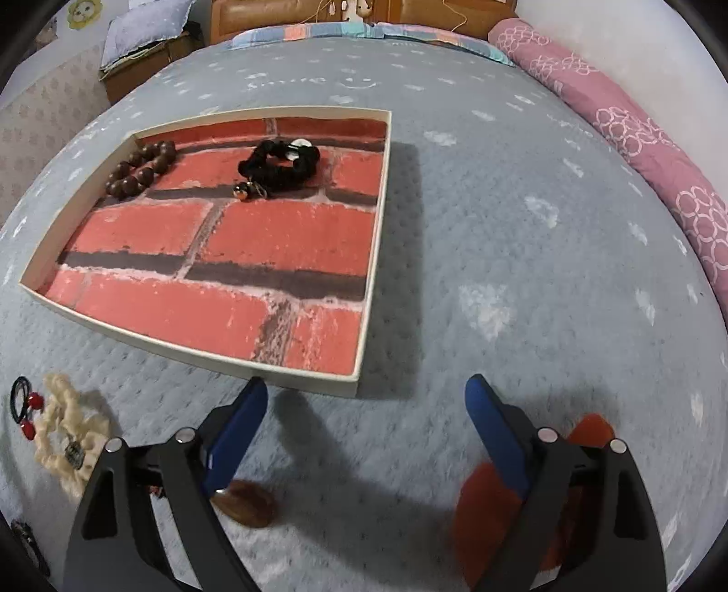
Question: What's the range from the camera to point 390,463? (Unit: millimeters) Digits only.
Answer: 113

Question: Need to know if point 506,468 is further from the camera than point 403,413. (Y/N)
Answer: N

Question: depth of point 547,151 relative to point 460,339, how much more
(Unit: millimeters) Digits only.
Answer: 146

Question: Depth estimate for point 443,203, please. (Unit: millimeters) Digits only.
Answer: 205

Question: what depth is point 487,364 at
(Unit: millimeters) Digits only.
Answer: 139

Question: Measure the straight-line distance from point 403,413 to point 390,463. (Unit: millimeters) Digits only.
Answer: 25

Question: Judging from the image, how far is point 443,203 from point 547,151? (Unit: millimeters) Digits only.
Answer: 249

